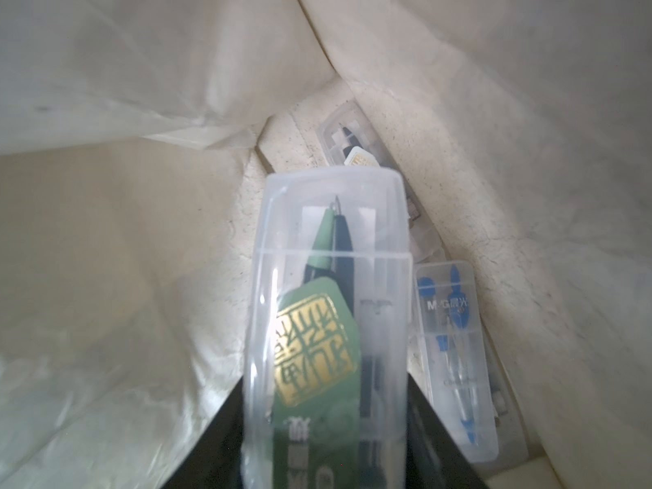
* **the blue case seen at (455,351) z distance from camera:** 0.196 meters
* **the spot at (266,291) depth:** 0.079 meters
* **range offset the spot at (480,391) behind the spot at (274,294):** 0.118 meters
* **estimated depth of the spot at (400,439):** 0.074 meters
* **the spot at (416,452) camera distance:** 0.075 meters
